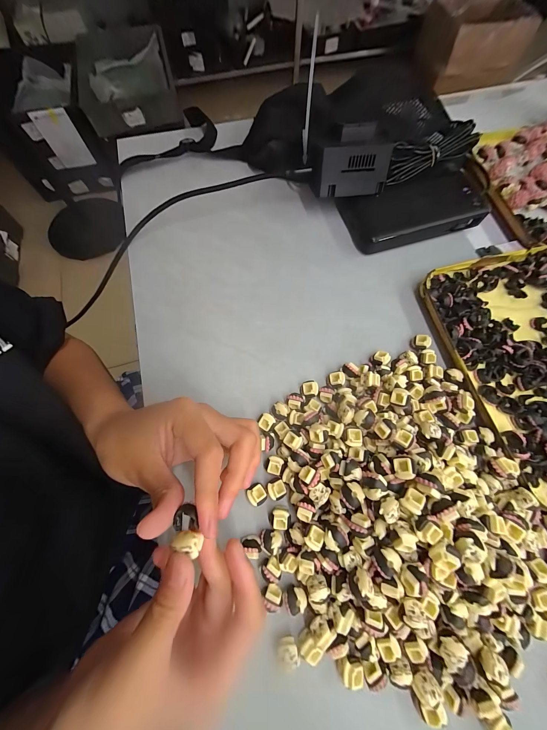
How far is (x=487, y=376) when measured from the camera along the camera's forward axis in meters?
0.242

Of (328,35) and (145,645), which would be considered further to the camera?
(328,35)

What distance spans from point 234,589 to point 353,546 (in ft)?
0.291

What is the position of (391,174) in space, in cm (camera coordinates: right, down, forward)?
(14.0, -22.5, 30.1)

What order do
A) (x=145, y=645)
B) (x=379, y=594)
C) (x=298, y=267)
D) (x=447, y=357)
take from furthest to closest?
1. (x=298, y=267)
2. (x=447, y=357)
3. (x=379, y=594)
4. (x=145, y=645)

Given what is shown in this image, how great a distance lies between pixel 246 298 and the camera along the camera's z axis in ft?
0.927

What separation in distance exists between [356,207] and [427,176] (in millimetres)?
103

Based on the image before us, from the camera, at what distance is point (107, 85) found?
1177mm

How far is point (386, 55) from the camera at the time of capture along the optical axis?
1.790 meters

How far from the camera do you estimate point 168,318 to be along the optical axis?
0.274 metres

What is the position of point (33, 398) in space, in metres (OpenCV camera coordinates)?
(-0.215, 0.030, 0.228)

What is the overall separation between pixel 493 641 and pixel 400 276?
0.318 meters

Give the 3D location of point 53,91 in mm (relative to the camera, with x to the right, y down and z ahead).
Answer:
(-1099, -1366, 1268)

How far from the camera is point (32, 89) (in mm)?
1285

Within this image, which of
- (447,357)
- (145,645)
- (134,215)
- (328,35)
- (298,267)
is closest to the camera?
(145,645)

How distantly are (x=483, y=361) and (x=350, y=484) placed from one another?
0.187m

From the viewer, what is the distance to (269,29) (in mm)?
1571

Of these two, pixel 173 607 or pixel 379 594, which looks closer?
pixel 173 607

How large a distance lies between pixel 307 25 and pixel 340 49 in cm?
29.9

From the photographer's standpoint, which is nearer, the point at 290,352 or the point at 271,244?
the point at 290,352

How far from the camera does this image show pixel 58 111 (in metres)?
1.057

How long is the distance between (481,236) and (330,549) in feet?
1.287

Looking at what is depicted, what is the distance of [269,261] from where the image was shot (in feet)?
0.975
